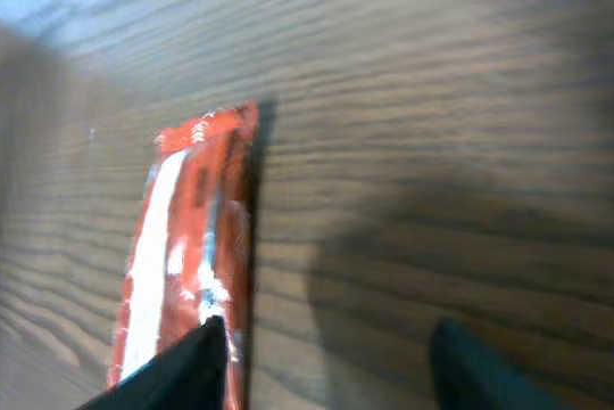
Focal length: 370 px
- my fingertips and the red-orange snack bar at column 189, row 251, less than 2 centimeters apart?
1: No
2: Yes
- 1
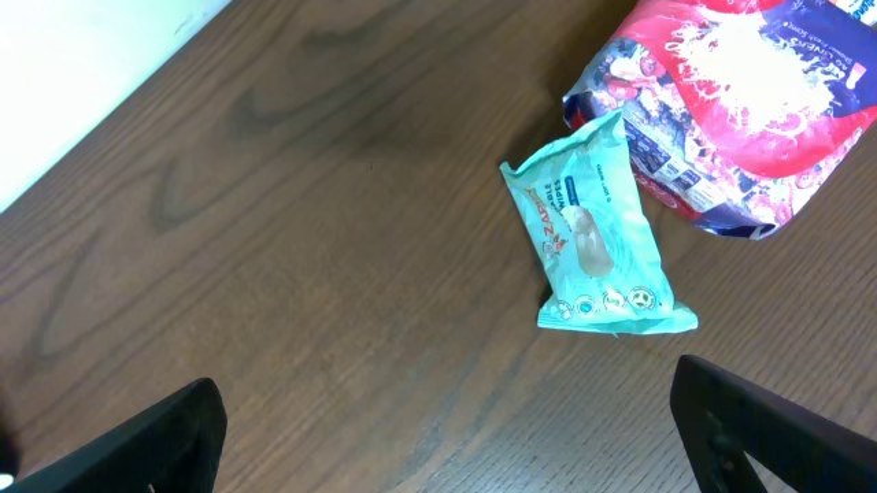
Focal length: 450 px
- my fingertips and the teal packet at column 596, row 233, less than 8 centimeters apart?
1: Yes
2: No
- 2
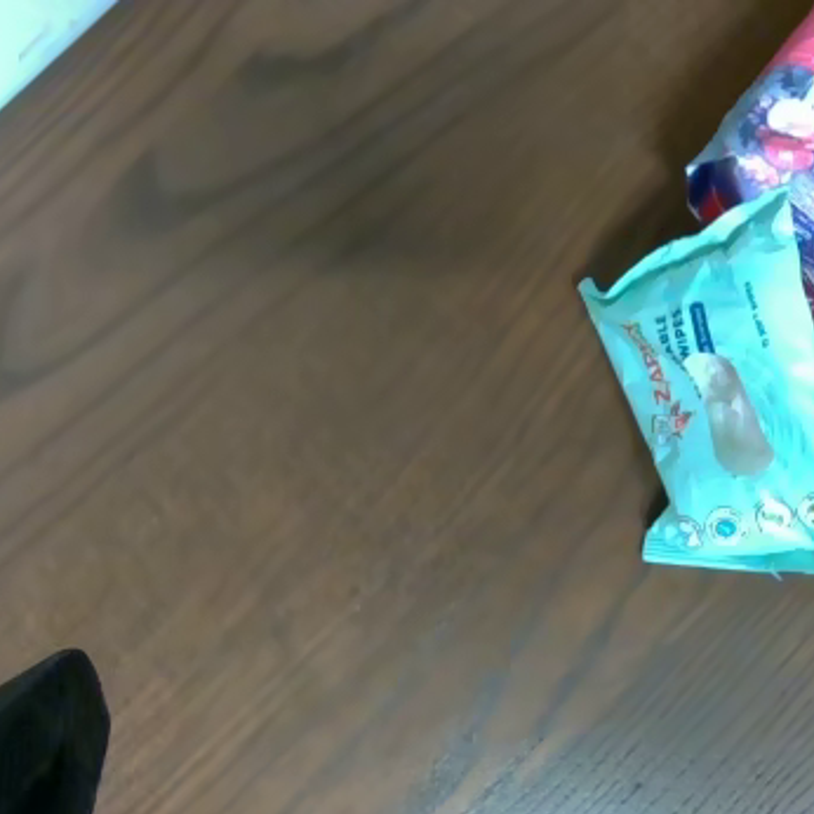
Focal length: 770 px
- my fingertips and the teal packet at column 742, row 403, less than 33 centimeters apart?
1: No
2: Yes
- 2
